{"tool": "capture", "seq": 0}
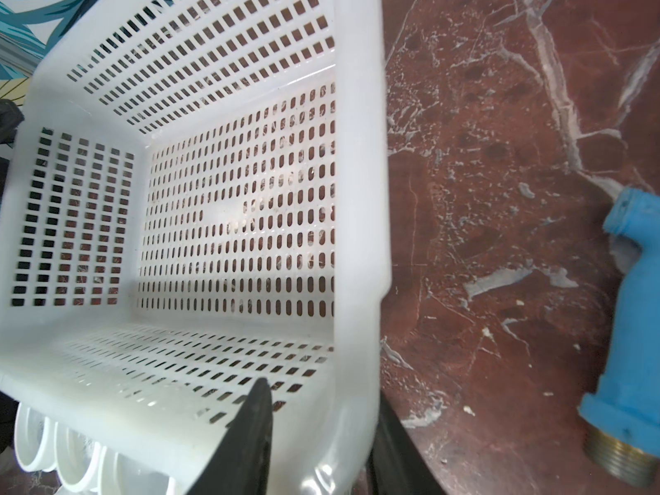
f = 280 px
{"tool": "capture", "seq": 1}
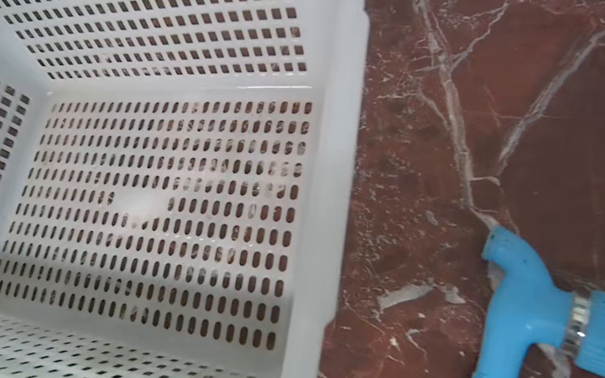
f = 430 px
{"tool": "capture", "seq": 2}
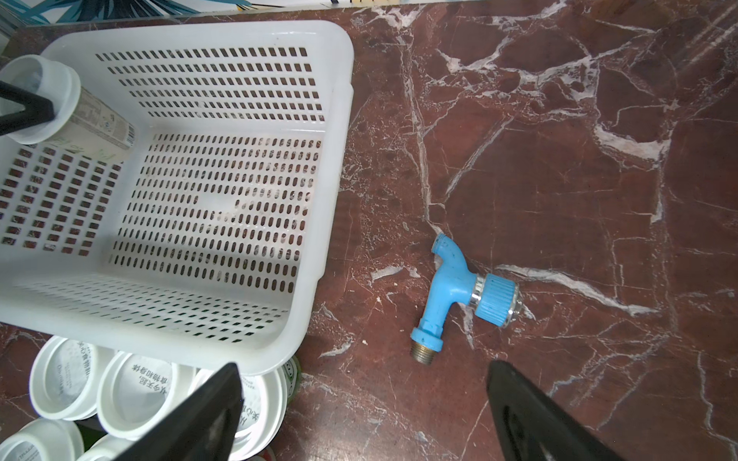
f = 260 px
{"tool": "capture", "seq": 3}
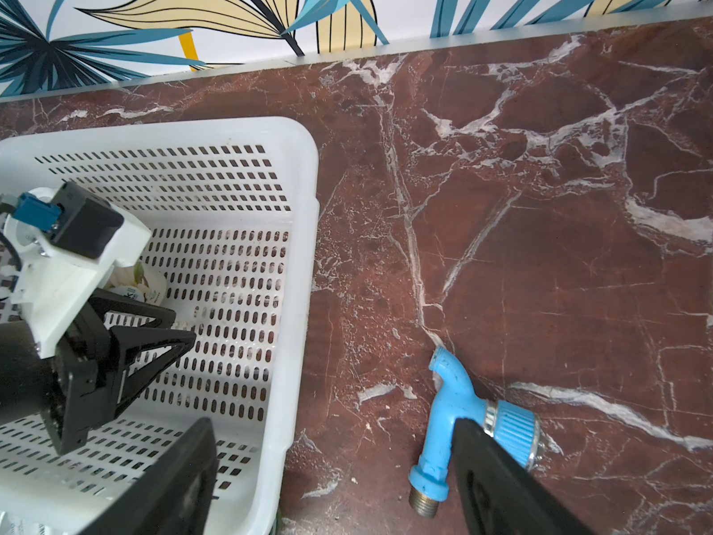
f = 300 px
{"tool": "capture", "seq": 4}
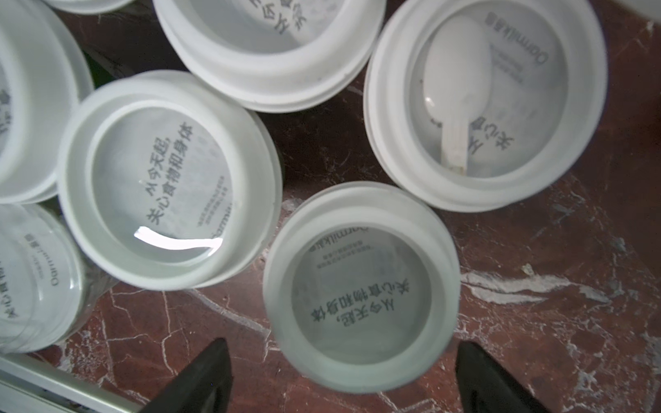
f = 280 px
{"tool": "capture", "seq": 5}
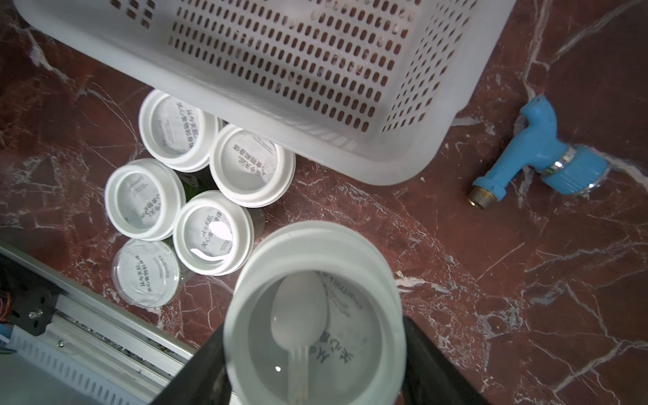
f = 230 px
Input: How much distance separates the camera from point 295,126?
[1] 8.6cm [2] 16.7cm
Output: 2
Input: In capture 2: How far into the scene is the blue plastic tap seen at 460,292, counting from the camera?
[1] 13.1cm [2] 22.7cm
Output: 2
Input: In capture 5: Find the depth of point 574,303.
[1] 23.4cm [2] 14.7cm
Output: 1
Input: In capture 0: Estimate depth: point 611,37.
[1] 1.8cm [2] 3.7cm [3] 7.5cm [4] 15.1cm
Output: 4
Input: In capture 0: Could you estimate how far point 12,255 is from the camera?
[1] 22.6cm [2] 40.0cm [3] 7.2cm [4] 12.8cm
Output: 1
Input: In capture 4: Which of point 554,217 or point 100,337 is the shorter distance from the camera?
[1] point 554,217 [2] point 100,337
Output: 1
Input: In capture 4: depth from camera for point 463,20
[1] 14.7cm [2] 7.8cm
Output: 2
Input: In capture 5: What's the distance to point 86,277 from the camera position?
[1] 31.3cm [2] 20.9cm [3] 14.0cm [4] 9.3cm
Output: 1
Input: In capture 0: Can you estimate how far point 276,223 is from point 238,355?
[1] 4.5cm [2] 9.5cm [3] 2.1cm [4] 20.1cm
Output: 2
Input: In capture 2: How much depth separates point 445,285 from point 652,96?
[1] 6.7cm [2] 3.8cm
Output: 2
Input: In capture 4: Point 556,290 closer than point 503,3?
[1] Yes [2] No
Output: 2
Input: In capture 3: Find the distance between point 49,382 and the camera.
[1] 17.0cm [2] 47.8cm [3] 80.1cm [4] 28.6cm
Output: 1
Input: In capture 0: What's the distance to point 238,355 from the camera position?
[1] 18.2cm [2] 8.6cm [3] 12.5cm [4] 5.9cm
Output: 1
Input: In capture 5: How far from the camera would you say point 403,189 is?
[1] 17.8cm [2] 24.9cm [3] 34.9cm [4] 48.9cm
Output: 2
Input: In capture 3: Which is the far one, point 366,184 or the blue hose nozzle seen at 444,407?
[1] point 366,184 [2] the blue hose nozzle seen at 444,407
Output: 1
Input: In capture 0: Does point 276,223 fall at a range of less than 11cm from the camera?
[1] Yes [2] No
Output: 2
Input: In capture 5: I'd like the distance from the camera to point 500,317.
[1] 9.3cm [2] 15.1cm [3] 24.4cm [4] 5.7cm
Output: 3
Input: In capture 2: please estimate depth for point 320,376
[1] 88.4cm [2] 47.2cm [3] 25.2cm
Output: 3
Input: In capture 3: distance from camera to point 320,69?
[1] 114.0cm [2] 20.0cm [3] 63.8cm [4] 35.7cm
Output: 4
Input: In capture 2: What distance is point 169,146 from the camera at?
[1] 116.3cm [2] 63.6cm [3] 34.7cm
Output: 3
